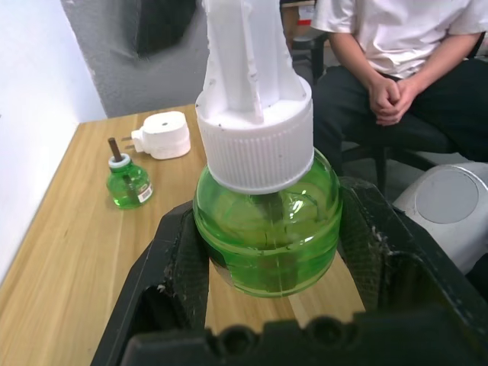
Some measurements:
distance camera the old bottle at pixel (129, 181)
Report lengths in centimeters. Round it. about 31cm
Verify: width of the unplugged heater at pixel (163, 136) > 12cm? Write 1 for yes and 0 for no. 0
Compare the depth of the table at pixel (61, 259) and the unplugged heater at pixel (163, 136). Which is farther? the unplugged heater
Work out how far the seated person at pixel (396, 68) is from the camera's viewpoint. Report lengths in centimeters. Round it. about 85cm
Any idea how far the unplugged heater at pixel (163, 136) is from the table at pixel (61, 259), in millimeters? about 178mm
